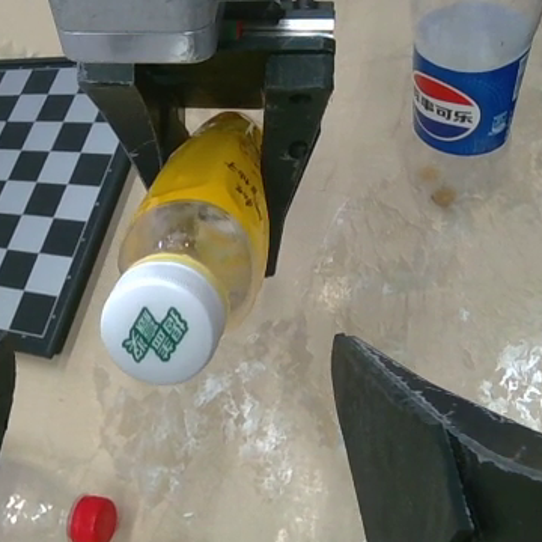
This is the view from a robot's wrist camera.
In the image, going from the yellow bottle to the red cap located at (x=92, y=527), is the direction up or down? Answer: Down
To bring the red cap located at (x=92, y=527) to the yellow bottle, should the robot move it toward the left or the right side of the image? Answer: Right
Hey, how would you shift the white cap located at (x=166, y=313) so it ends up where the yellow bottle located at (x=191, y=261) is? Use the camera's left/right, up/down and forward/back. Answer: 0.2 inches right, then 0.5 inches up, then 0.3 inches forward
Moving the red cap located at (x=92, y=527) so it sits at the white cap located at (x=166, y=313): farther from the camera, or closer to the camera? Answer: Closer
